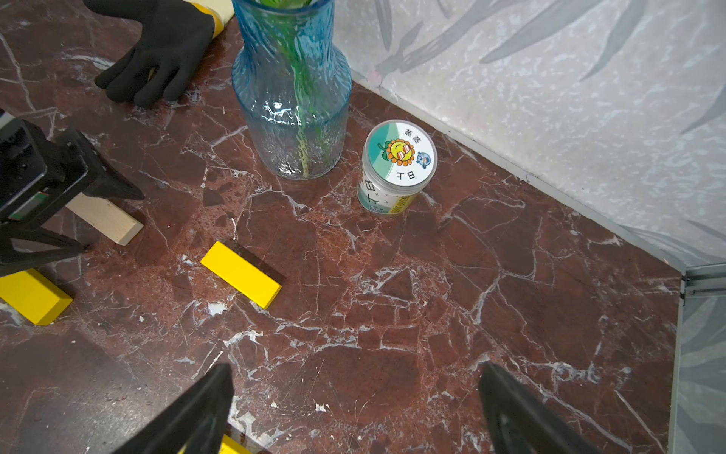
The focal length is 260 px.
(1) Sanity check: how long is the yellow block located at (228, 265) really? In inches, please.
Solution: Probably 3.6 inches.
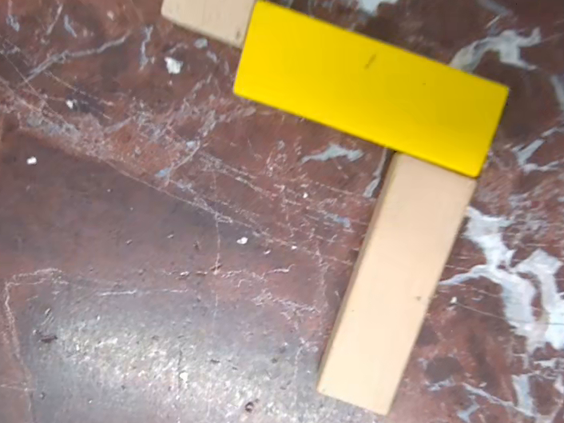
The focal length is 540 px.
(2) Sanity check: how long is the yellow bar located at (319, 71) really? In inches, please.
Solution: Probably 3.5 inches.
